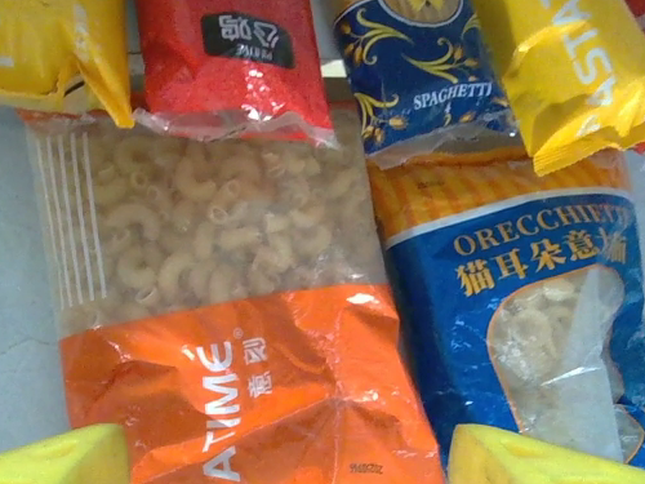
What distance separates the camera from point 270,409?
0.748 ft

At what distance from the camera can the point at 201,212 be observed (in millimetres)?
235

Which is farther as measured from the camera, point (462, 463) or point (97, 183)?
point (97, 183)

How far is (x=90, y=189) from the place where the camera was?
0.743 ft

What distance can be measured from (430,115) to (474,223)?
0.226 feet

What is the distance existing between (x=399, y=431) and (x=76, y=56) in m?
0.21

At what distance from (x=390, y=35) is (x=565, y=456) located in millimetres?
208

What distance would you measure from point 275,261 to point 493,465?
174 millimetres

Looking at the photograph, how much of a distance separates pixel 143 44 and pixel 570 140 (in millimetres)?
209

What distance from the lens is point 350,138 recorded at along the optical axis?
0.28 metres

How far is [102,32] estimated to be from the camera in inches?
7.21

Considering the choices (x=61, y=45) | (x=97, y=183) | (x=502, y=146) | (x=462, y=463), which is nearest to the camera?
(x=462, y=463)

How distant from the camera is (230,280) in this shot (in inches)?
9.02

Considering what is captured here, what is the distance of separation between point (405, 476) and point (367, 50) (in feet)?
0.66

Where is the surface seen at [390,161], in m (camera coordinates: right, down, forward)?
(0.031, -0.037, 0.239)

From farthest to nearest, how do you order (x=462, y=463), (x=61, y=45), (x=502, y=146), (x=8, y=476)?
(x=502, y=146) > (x=61, y=45) > (x=462, y=463) > (x=8, y=476)

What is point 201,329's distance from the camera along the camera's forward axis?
21.7 cm

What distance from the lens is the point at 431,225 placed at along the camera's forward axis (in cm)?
28.0

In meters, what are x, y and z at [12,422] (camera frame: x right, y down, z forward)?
(-0.145, 0.085, 0.223)

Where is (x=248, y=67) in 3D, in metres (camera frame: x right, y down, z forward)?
(-0.029, -0.068, 0.198)

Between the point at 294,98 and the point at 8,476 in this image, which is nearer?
the point at 8,476

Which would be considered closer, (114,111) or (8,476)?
(8,476)

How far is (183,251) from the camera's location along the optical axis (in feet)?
0.74
